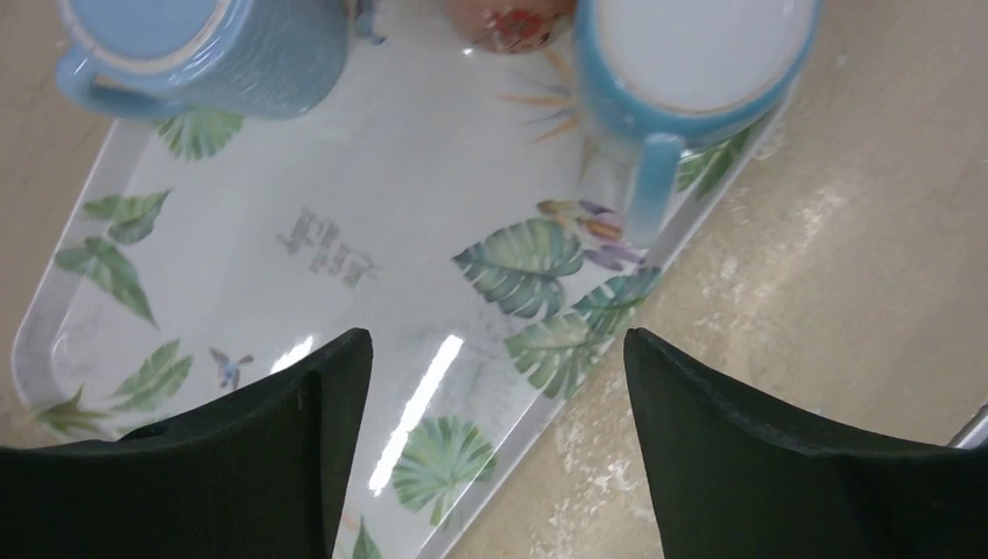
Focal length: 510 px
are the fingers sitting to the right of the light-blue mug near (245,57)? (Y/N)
Y
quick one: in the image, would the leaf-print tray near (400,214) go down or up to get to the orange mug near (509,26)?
Up
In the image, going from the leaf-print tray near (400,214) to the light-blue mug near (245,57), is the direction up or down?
Up
